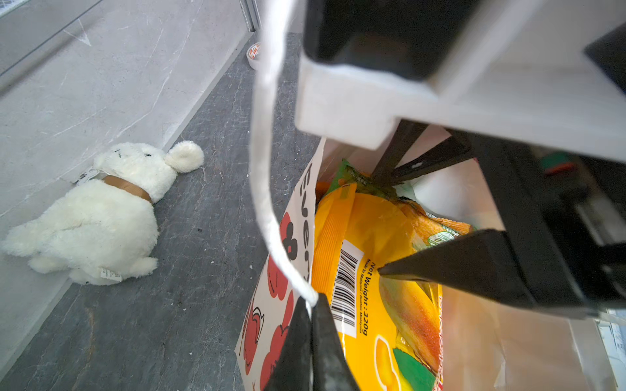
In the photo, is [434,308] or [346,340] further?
[434,308]

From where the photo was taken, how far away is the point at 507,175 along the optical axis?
0.233ft

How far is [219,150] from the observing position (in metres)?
0.483

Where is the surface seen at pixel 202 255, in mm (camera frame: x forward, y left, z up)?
(380, 191, -114)

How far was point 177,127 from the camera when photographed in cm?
53.2

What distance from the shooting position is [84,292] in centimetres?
36.9

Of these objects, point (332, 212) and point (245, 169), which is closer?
point (332, 212)

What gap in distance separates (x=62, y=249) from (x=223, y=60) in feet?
1.811

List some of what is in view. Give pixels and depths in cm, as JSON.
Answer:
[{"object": "big yellow packet", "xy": [372, 237], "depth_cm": 15.5}, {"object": "white plush toy", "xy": [101, 209], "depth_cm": 33.0}]

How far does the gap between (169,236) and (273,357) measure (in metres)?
0.362

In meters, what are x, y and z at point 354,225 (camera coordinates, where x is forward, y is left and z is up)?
(0.153, -0.029, -0.027)

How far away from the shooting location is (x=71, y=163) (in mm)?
371

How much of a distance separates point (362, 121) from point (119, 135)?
555 mm

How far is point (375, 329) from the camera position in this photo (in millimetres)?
133

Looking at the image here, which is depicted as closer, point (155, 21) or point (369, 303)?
point (369, 303)

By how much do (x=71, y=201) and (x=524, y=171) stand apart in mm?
489

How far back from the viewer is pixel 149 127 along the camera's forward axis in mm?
483

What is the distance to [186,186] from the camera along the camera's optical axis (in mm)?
448
